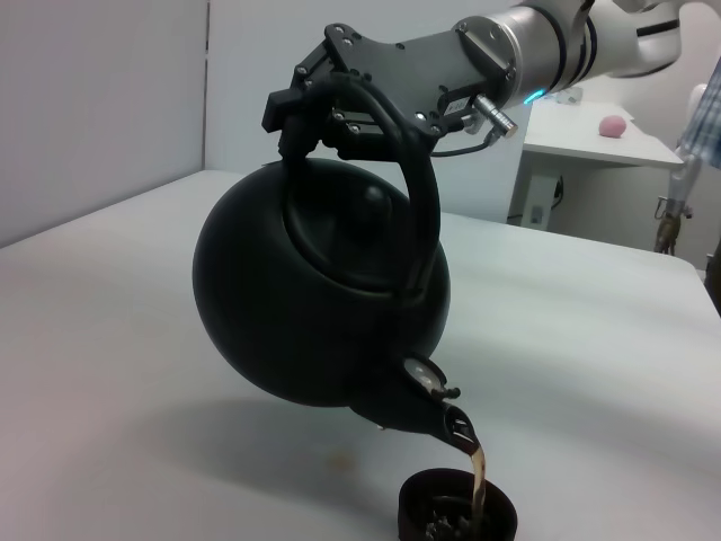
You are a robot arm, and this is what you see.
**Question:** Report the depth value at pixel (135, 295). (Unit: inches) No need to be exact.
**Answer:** 21 in

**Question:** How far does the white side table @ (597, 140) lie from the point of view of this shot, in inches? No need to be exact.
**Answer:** 71 in

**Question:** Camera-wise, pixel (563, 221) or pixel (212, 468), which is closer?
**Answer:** pixel (212, 468)

